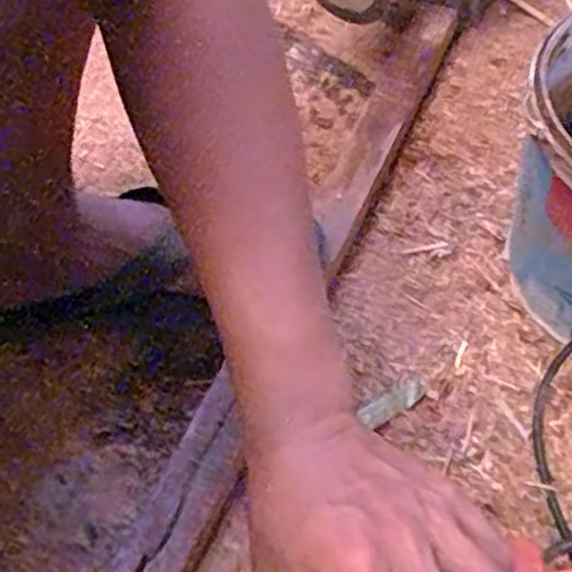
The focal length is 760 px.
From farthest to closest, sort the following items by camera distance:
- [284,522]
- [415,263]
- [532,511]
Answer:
[415,263]
[532,511]
[284,522]

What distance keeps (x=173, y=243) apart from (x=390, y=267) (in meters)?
0.170

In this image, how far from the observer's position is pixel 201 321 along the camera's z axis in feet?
1.872

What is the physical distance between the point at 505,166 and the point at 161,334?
314 millimetres

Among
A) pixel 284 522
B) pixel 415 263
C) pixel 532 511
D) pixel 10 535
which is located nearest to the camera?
pixel 284 522

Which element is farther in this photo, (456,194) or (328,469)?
(456,194)

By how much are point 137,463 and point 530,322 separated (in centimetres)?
29.2

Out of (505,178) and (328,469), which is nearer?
(328,469)

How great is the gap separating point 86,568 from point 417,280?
296 mm

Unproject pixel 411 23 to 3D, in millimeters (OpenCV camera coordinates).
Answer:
(119, -250, 698)

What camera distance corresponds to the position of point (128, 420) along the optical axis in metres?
0.560

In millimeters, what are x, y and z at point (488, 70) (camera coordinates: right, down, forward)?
(192, -204, 694)

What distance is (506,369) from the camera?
1.738ft

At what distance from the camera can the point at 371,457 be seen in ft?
1.153

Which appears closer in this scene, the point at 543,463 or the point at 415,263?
the point at 543,463

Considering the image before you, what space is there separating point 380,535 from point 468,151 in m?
0.418

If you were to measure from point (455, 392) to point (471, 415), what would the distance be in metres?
0.021

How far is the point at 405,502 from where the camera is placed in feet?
1.087

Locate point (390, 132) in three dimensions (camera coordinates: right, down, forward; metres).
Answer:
(0.093, -0.137, 0.664)

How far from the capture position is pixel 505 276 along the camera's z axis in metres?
0.574

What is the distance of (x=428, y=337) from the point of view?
1.861 ft

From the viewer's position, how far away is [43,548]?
0.527 meters

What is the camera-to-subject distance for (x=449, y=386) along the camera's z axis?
543 mm
